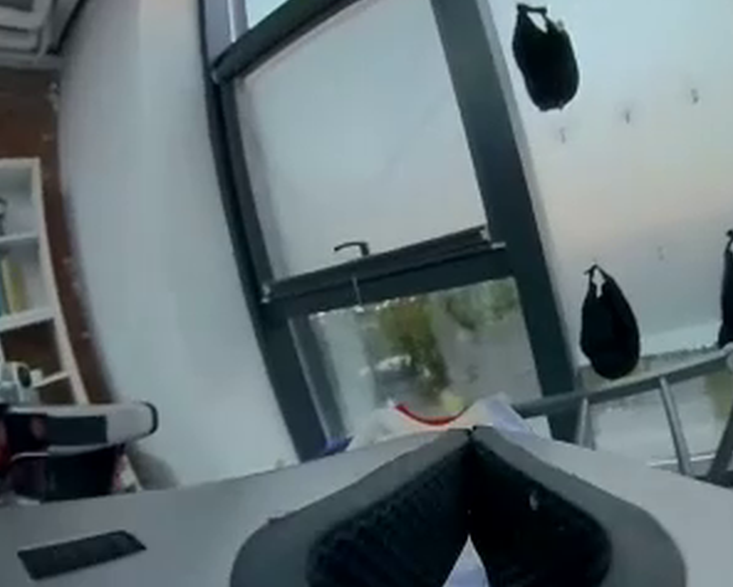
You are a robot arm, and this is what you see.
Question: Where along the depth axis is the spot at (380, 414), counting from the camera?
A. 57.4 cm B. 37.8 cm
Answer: A.

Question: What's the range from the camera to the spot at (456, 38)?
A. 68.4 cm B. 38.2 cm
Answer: A.

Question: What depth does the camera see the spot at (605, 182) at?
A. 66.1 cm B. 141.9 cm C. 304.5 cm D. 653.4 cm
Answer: A.

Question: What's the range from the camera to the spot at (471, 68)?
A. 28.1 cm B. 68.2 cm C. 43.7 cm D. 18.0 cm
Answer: B.

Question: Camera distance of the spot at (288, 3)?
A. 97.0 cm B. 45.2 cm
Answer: A.

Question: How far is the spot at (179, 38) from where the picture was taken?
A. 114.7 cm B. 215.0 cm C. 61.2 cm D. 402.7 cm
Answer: A.

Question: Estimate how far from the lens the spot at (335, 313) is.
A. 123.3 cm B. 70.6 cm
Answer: A.

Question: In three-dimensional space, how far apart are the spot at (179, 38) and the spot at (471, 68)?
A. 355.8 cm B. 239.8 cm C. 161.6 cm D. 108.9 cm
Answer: D.

